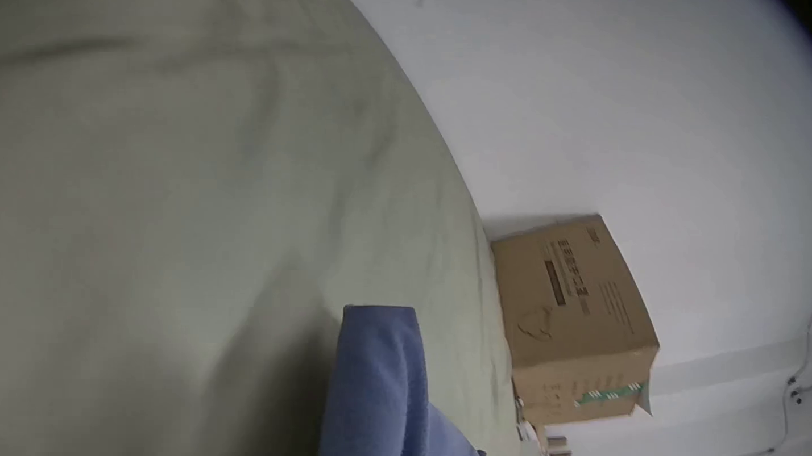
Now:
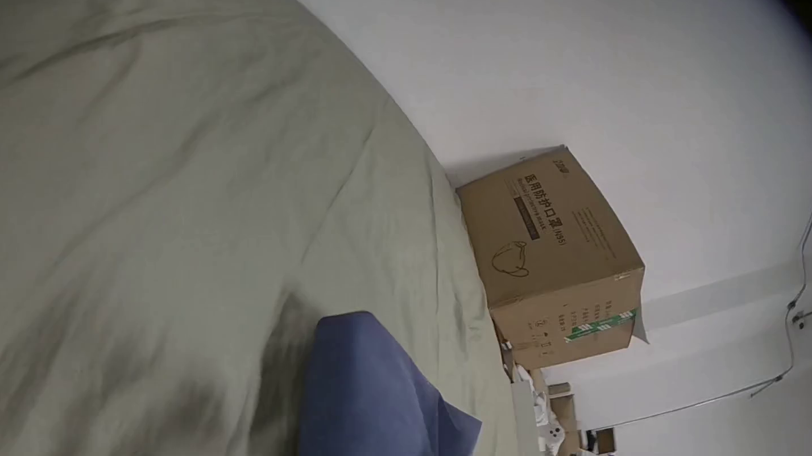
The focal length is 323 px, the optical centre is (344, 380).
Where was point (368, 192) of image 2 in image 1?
[443, 267]
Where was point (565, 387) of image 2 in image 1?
[562, 441]
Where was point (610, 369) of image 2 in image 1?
[608, 427]
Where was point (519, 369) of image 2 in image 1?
[526, 426]
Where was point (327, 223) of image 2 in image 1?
[421, 308]
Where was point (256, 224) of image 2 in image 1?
hidden
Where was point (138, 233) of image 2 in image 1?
[303, 329]
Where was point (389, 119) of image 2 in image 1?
[448, 176]
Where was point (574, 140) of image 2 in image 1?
[606, 207]
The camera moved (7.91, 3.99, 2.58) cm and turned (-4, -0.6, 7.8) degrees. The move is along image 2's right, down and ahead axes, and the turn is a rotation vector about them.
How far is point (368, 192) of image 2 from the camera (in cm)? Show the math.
Same point in image 1: (443, 267)
Lens distortion: too large to triangulate
Depth ~ 35.2 cm
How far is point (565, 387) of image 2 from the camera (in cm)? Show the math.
Same point in image 1: (562, 441)
Lens distortion: too large to triangulate
Depth ~ 252.6 cm
